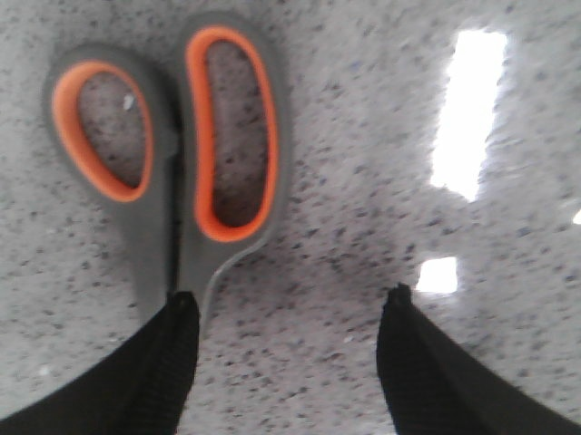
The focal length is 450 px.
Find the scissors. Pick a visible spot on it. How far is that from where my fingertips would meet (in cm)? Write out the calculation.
Where the fingertips would meet: pixel (289, 326), depth ≈ 11.6 cm
Scissors: pixel (180, 246), depth ≈ 14.6 cm
Forward = object depth - fingertip depth = 14.6 - 11.6 = 3.0 cm
Right of the fingertips ≈ -3.6 cm
Down from the fingertips ≈ -1.8 cm
Distance = sqrt(forward^2 + right^2 + down^2) = sqrt(3.0^2 + (-3.6)^2 + (-1.8)^2) = 5.0 cm
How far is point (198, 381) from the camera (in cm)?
16.4
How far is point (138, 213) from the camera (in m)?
0.143
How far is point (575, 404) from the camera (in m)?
0.149
